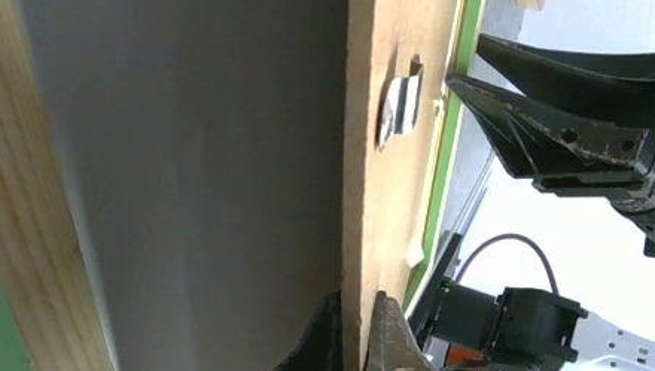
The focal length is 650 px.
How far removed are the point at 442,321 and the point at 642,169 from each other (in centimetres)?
35.4

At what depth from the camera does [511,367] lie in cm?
61.8

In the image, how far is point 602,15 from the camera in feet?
2.48

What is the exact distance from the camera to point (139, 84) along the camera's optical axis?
0.460ft

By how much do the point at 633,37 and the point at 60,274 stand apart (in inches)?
30.48

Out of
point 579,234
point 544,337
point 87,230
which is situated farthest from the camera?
point 579,234

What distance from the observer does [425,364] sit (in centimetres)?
9.8

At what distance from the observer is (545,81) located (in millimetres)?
386

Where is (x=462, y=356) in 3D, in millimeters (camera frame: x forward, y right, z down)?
(683, 147, 186)

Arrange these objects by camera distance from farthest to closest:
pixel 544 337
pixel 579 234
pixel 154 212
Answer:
pixel 579 234 → pixel 544 337 → pixel 154 212

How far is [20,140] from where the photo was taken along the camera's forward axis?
0.11 m

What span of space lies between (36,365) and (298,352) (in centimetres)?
5.7

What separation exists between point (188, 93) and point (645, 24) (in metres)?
0.73

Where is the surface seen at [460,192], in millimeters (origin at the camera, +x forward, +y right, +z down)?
(703, 147, 9)

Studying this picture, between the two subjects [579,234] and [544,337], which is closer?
[544,337]

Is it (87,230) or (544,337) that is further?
(544,337)

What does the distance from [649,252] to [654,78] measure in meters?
0.14

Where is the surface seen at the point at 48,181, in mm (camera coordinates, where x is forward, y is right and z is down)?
(119, -50, -1)

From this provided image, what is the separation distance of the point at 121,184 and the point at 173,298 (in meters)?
0.05

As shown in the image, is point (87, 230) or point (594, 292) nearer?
point (87, 230)

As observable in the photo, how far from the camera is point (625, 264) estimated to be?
35.59 inches

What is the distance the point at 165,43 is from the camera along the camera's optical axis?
0.14 metres

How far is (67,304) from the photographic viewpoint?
0.432 ft
